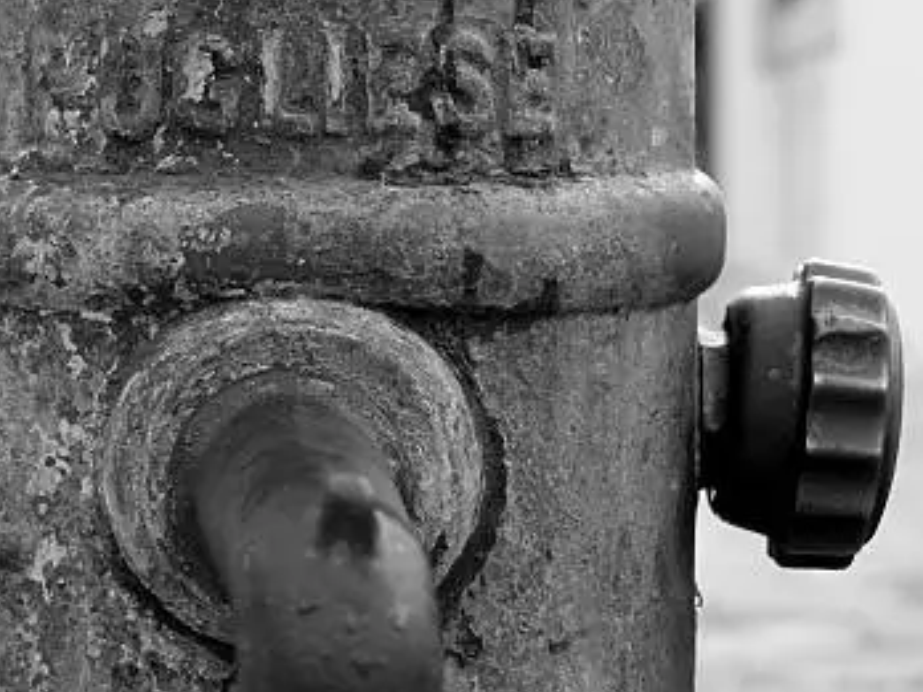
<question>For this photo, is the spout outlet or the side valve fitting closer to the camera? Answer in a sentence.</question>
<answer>The spout outlet is closer.</answer>
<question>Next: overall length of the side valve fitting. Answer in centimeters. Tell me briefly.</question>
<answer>around 9cm</answer>
